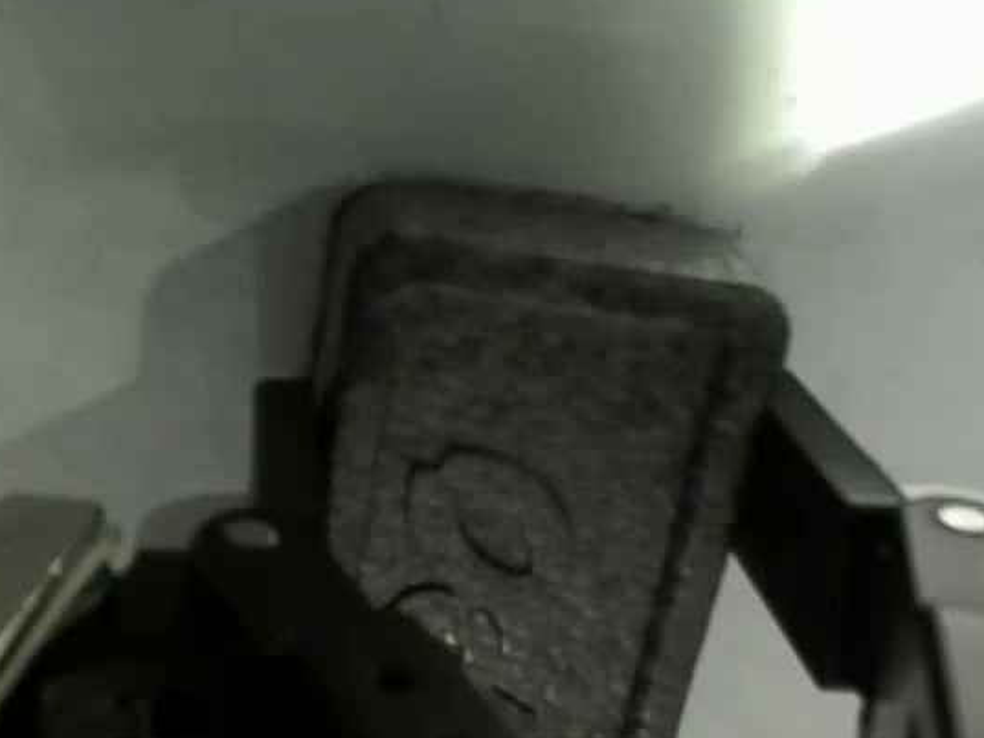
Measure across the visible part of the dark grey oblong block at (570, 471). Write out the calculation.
True size ≈ 4.7 cm
Edges: (319, 418), (734, 506)
Apparent size = sqrt((734 - 319)^2 + (506 - 418)^2) = 424 px
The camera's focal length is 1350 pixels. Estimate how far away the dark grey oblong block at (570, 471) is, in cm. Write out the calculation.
Depth = focal length * true size / apparent size = 1350 * 4.7 / 424 = 15.0 cm
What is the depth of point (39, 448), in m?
0.19
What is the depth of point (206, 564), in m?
0.12
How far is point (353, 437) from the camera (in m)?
0.15
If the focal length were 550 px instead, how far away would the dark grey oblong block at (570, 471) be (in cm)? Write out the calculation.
Depth = focal length * true size / apparent size = 550 * 4.7 / 424 = 6.1 cm
